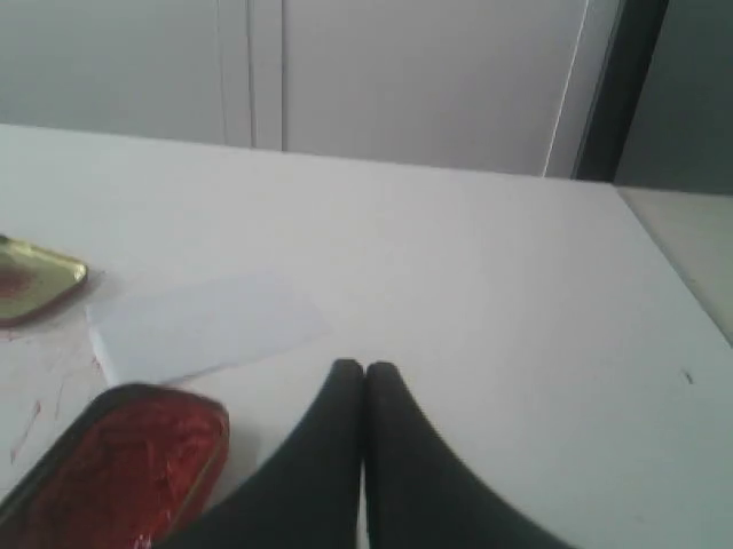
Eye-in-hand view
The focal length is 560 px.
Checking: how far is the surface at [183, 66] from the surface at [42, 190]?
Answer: 20.9 inches
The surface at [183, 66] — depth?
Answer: 41.6 inches
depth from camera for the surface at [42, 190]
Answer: 23.8 inches
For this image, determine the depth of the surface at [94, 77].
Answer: 42.8 inches
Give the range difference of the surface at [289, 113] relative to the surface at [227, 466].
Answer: 29.8 inches
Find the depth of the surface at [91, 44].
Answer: 41.6 inches
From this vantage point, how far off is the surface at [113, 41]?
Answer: 41.3 inches
